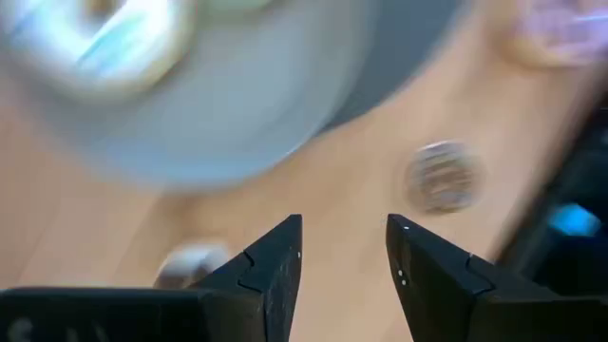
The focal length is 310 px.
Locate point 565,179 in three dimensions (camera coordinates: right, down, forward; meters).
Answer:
(0.199, 0.004, 0.233)

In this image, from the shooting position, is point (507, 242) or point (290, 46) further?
point (507, 242)

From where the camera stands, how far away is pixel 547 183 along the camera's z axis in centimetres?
23.6

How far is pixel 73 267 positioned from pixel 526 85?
335mm

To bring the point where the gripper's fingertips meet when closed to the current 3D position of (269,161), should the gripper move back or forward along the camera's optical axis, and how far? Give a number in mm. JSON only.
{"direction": "forward", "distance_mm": 69}

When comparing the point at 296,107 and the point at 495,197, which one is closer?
the point at 296,107

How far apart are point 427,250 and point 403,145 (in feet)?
0.488

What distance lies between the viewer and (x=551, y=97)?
0.231 metres

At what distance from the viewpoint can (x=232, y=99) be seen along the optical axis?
7.46 inches

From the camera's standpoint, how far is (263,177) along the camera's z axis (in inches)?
7.95

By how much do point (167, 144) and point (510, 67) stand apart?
0.243m

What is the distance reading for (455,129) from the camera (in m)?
0.220

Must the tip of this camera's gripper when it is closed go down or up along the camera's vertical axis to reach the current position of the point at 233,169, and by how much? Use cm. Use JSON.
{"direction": "up", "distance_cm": 2.2}

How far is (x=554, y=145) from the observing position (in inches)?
9.27

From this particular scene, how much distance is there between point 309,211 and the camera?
20.9 centimetres

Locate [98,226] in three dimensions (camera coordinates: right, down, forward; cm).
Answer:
(-13.0, 3.3, 19.0)

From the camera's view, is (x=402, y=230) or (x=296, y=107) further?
(x=296, y=107)

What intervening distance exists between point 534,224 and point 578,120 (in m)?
0.087

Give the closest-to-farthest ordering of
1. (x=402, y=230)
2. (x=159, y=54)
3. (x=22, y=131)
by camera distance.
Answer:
(x=402, y=230) < (x=159, y=54) < (x=22, y=131)

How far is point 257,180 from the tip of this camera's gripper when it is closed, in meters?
0.102

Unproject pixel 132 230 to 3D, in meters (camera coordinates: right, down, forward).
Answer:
(-0.110, 0.036, 0.193)

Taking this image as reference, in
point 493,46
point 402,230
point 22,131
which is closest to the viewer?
point 402,230

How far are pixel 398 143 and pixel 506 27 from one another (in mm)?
116

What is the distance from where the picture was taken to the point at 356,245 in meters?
0.217

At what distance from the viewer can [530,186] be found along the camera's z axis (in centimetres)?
23.6

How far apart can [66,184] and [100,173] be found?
21 millimetres

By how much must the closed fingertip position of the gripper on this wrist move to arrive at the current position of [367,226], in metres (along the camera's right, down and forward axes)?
(0.033, 0.018, 0.108)
